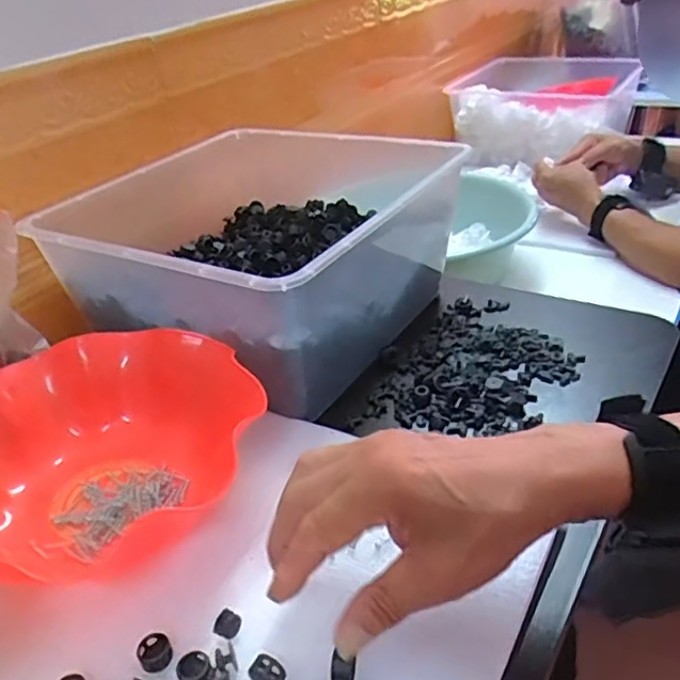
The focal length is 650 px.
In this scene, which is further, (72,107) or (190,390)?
(72,107)

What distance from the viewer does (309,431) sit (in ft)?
1.61

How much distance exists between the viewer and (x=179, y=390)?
1.608ft

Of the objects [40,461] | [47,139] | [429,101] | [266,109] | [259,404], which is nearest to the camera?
[259,404]

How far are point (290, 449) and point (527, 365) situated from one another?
8.37 inches

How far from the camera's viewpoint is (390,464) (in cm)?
29.6

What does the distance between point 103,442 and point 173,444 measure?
56mm

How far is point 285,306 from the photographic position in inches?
17.87

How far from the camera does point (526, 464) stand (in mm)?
310

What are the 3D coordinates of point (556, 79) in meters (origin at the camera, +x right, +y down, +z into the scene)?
(0.465, -0.559, 1.397)

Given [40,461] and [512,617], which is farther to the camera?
[40,461]

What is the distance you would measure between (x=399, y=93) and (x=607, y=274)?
49.6 centimetres

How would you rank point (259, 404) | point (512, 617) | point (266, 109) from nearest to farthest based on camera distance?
point (512, 617) < point (259, 404) < point (266, 109)

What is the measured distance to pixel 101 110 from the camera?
2.022 ft

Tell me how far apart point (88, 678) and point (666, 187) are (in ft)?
3.70

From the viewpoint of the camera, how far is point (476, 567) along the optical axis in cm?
29.3

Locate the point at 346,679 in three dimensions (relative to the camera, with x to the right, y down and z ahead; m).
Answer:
(0.003, 0.164, 0.316)

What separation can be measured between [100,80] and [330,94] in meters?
0.54

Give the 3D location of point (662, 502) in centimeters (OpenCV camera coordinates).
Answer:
(15.5, 7.8, 31.4)

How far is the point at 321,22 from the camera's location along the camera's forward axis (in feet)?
2.79

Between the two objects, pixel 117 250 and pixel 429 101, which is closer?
pixel 117 250

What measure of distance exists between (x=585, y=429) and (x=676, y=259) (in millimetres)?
631

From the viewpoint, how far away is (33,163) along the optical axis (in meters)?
0.57
